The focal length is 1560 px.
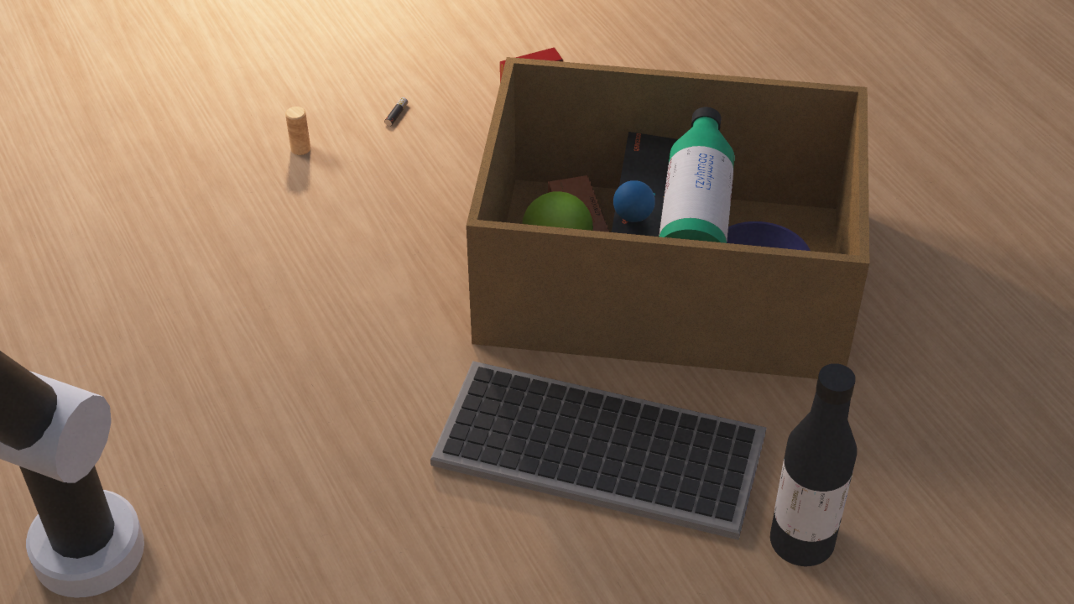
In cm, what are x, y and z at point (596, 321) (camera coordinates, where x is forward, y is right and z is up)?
(156.2, 5.9, -2.0)

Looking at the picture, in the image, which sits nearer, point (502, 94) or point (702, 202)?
point (702, 202)

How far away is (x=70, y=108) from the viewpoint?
187.0 centimetres

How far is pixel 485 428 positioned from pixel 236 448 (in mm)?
243

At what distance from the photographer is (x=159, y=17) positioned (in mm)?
1994

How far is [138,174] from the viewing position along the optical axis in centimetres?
179.0

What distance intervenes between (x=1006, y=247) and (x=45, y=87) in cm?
114.3

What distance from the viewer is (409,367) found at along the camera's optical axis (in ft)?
5.217

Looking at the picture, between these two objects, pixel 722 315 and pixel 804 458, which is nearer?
pixel 804 458

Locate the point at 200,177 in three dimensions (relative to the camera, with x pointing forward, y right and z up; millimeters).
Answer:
(1787, -384, 142)

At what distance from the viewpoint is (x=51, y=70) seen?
1921 mm

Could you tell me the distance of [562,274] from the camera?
1.519 metres

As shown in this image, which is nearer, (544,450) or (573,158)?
(544,450)

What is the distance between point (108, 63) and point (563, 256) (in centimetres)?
74.4

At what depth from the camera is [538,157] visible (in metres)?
1.749

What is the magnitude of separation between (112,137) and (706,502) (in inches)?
33.34

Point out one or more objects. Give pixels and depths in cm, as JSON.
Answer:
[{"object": "keyboard", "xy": [602, 449], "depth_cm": 149.7}, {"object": "bottle", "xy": [699, 182], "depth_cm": 152.1}]

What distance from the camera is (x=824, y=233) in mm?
1718
